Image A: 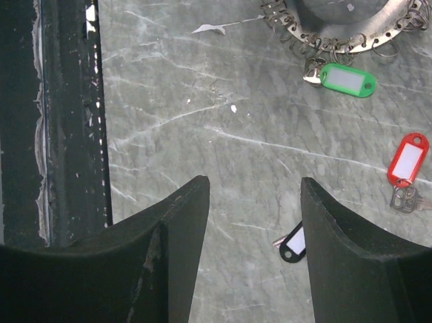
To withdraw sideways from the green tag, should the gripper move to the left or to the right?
left
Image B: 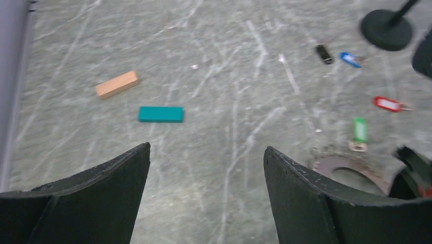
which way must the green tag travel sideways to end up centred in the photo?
left
